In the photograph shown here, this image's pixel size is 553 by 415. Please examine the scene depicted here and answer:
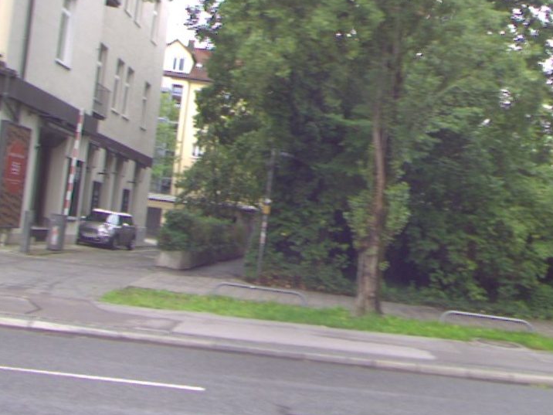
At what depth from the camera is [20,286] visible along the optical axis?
46.0ft

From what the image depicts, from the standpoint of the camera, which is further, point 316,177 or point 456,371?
point 316,177

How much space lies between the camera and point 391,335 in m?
13.1

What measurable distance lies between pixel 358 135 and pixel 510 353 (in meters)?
7.56

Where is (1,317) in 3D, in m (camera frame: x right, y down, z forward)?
(-3.74, 1.45, 10.65)

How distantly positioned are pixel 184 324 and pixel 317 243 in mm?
9347

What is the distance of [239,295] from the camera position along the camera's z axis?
17071 millimetres

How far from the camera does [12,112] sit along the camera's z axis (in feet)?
69.1

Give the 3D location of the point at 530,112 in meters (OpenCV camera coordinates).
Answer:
(6.94, -2.50, 20.44)

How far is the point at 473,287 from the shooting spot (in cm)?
2000

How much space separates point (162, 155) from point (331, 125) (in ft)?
197

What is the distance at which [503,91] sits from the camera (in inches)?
805

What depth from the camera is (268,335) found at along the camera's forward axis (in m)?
11.6

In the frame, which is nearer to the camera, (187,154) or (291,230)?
(291,230)

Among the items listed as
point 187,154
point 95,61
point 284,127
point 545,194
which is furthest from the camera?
point 187,154

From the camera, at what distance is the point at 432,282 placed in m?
22.6

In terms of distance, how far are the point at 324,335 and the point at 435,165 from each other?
29.1ft

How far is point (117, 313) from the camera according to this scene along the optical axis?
1192 cm

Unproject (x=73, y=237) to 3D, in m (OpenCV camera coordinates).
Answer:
(-7.16, 1.04, 27.57)

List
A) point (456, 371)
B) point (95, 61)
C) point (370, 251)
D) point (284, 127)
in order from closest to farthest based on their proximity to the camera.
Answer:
point (456, 371) → point (370, 251) → point (284, 127) → point (95, 61)

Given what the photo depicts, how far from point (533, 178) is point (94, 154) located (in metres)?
18.2

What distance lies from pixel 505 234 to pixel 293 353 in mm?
11196

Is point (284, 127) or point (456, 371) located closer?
point (456, 371)
